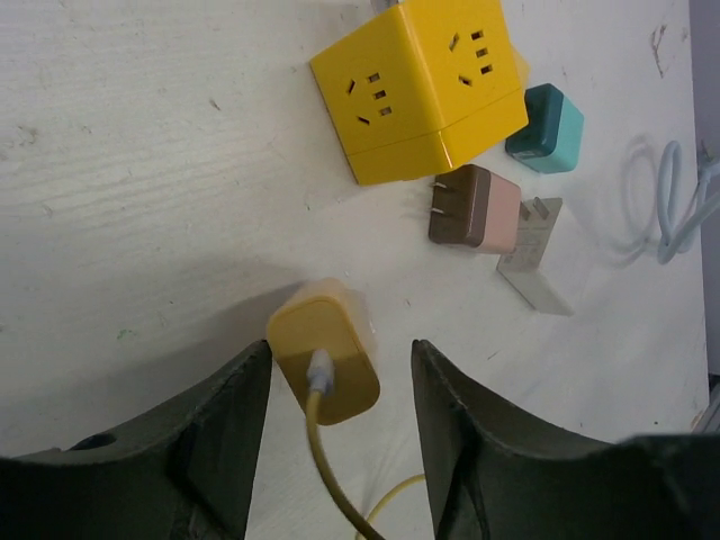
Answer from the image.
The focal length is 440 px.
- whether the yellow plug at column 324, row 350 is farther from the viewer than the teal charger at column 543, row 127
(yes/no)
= No
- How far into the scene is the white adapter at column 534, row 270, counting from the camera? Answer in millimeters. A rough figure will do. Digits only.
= 253
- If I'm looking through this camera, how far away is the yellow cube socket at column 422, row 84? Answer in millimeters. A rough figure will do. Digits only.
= 150
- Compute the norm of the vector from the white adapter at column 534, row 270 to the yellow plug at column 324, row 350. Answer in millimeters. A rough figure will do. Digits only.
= 164
